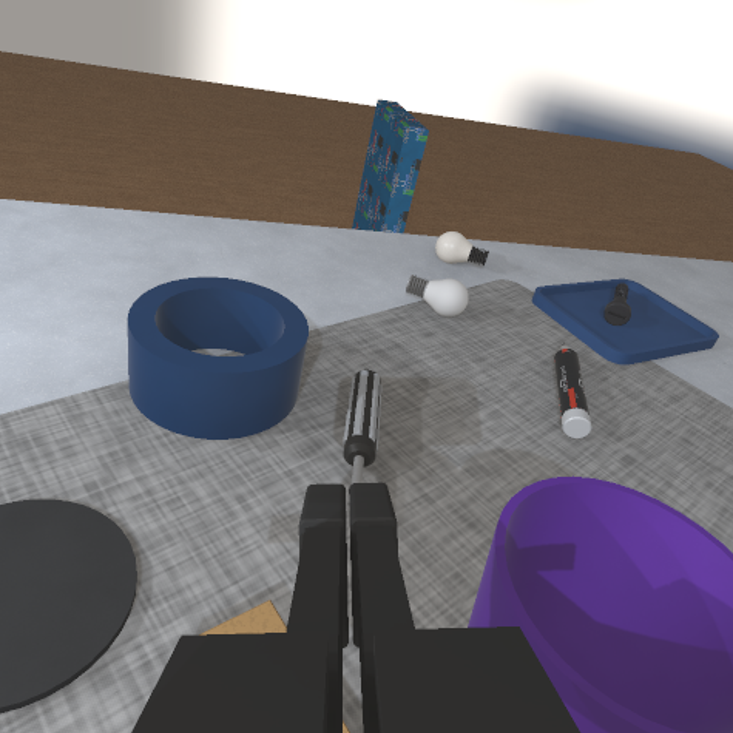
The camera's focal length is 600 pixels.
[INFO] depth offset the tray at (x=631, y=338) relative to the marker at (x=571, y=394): 122 mm
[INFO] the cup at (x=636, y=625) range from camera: 221 mm
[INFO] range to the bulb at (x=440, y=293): 498 mm
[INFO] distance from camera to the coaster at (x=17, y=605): 240 mm
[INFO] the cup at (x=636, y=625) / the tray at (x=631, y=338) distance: 374 mm
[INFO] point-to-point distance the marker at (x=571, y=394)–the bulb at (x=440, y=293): 135 mm
